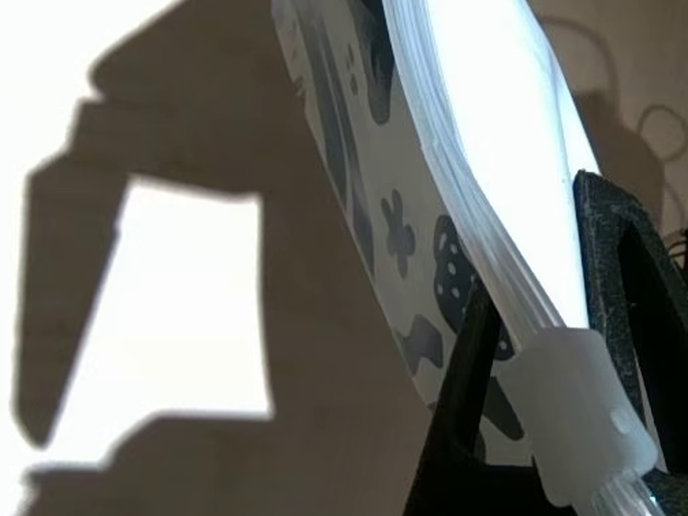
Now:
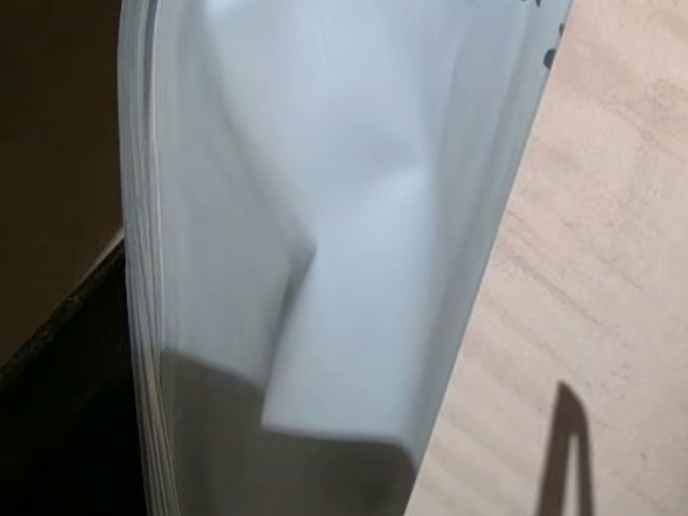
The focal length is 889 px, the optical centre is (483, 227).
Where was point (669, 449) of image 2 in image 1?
out of view
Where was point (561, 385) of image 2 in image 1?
out of view
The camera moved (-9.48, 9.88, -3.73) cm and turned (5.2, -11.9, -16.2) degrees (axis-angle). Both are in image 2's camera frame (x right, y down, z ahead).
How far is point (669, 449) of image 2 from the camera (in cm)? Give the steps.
Match in image 1: out of view, so can't triangulate
Depth by eye ≈ 27.5 cm
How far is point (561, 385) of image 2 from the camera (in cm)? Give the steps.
Match in image 1: out of view, so can't triangulate
Depth by eye ≈ 27.3 cm
